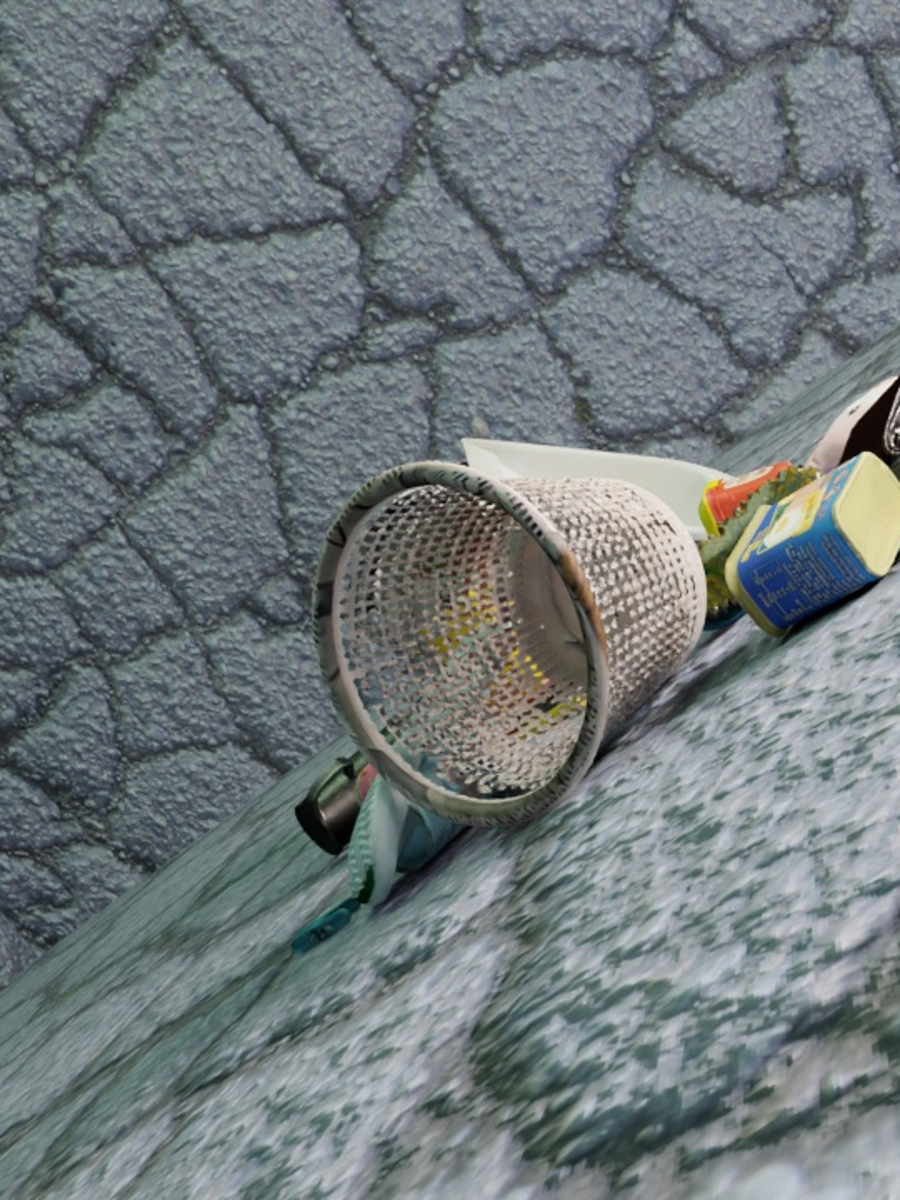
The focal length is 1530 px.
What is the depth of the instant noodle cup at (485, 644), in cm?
136.7
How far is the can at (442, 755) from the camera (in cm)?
127.6
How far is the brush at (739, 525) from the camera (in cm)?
109.6
